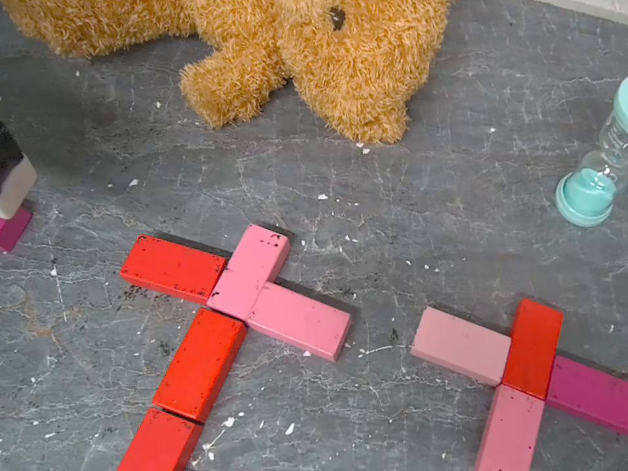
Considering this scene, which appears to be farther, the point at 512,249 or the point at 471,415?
the point at 512,249

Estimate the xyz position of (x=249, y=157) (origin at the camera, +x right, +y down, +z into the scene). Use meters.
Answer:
(-0.044, -0.053, 0.367)

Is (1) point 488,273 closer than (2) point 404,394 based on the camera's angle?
No

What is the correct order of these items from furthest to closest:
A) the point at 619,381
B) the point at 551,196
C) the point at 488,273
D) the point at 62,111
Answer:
the point at 62,111 → the point at 551,196 → the point at 488,273 → the point at 619,381

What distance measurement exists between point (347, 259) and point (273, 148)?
0.346 feet

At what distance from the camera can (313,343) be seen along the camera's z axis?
0.28 m

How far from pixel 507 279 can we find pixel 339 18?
0.20m

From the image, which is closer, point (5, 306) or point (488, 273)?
point (488, 273)

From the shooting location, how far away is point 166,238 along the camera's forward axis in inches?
13.46

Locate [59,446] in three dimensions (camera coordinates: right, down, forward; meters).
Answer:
(-0.145, 0.118, 0.285)

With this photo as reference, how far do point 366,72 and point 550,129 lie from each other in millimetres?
164

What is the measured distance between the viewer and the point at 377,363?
28.1 centimetres

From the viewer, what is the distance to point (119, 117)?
39.7 centimetres

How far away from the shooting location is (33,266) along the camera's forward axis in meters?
0.34

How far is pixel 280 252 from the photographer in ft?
1.02

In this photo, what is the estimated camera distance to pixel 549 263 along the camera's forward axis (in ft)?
0.98

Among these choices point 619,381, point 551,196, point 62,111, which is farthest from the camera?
point 62,111

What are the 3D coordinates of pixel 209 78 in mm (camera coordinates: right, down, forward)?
(-69, -102, 359)

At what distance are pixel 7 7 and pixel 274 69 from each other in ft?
0.58

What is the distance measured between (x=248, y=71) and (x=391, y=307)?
19.4cm

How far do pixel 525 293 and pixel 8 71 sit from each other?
0.43 meters

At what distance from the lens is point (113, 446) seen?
0.920 ft

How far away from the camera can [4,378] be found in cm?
30.9
